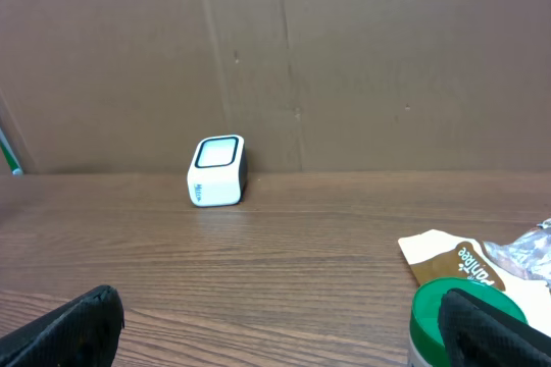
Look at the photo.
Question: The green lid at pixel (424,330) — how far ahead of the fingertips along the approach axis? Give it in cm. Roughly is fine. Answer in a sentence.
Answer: The along-axis distance from the fingertips to the green lid at pixel (424,330) works out to 7cm.

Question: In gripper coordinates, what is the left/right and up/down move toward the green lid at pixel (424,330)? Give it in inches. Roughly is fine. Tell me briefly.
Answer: You'd move 3in right and 4in down.

